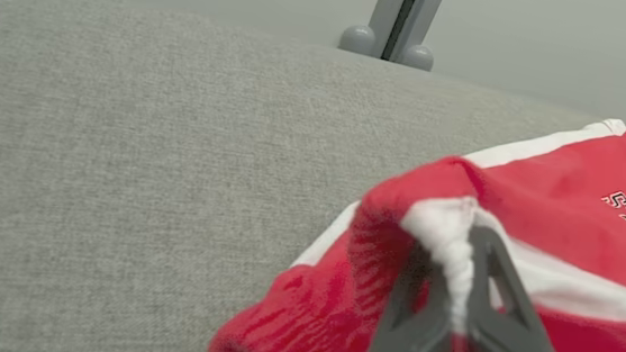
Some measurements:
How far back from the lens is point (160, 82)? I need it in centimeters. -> 25.6cm
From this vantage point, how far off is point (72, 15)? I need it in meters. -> 0.284m
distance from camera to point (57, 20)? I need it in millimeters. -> 277mm
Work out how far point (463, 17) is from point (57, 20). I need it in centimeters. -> 49.0cm
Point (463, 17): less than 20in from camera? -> no
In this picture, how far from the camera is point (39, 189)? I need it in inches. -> 7.5in
